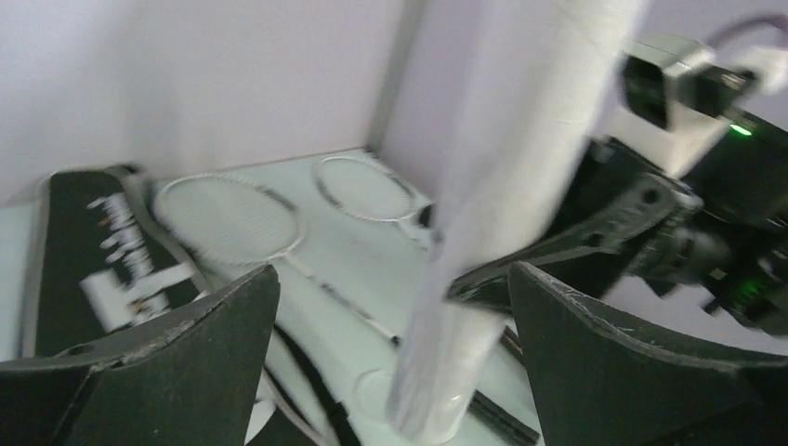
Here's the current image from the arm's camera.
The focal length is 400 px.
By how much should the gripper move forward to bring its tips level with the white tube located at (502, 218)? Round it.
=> ~5 centimeters
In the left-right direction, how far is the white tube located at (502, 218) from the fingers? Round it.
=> right by 6 centimeters
